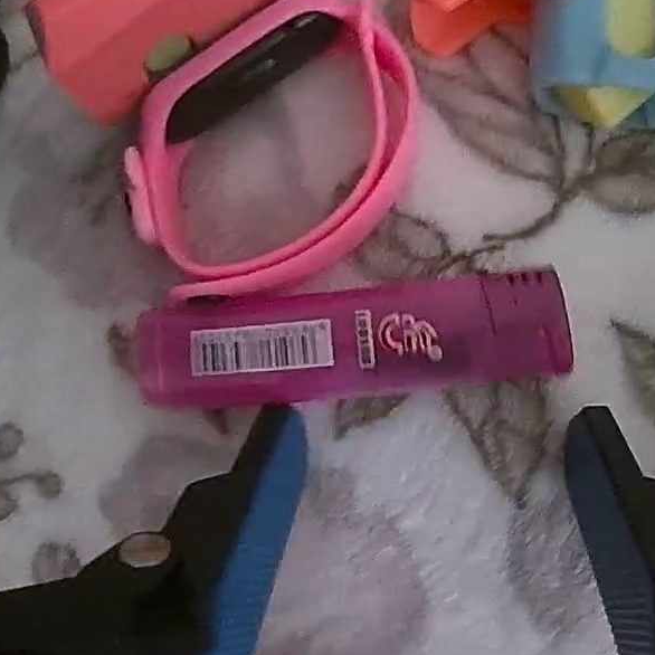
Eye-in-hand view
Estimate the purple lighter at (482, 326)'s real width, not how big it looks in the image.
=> In reality, the purple lighter at (482, 326) is 19 mm wide.
